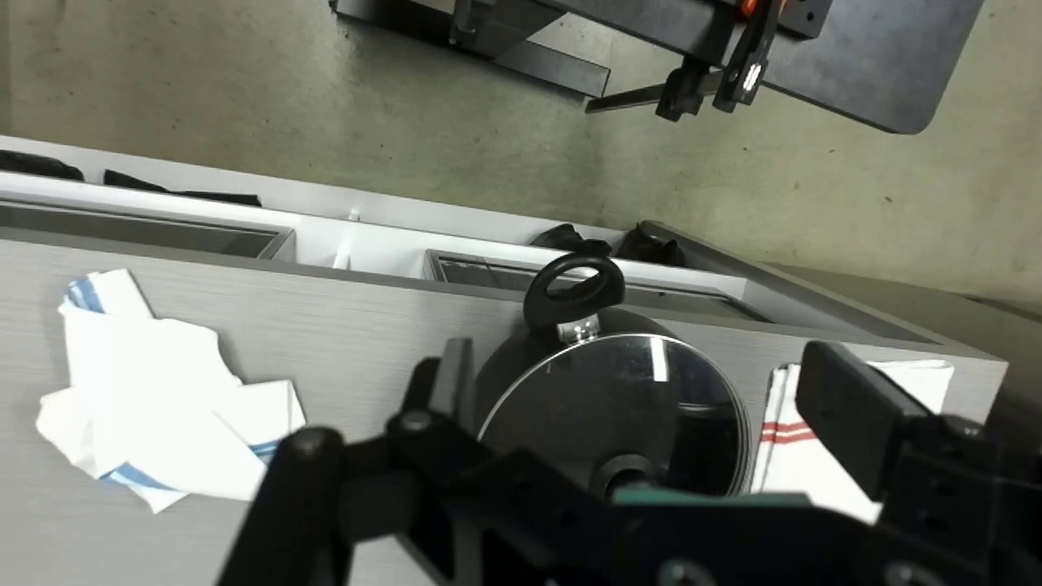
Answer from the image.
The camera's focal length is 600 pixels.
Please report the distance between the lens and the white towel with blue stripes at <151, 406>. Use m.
Around 0.479 metres.
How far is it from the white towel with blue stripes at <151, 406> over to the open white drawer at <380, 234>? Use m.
~0.580 metres
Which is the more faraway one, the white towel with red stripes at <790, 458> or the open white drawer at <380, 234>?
Probably the open white drawer.
